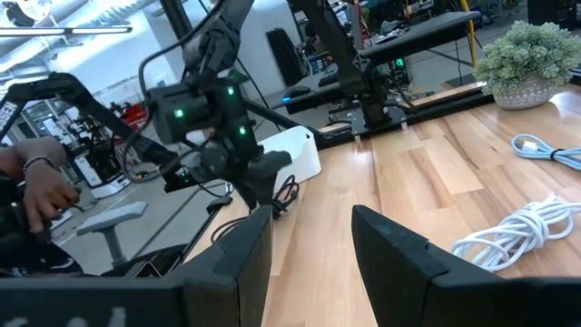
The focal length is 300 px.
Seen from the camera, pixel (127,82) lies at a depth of 182 inches.
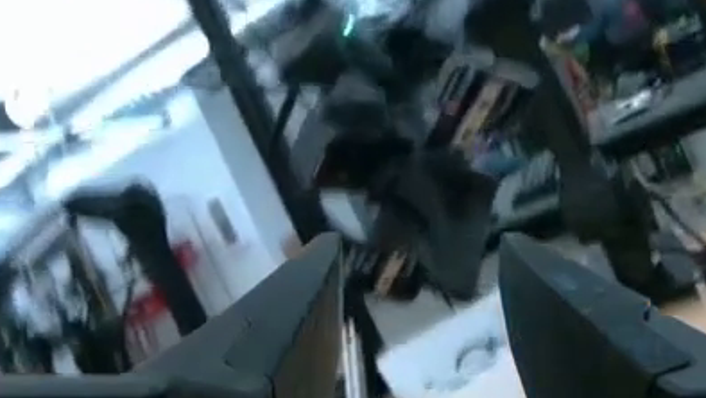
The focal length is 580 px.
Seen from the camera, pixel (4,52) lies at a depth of 157 inches.
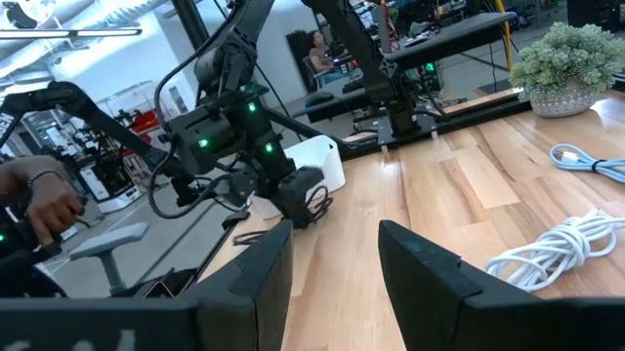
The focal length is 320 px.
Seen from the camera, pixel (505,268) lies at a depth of 12 inches.
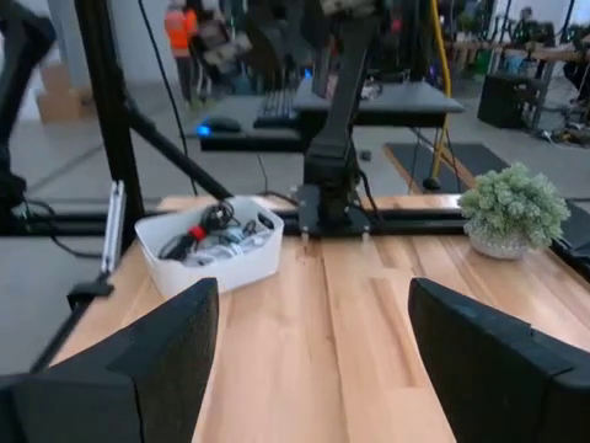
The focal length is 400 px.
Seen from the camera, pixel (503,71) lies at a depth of 177 inches.
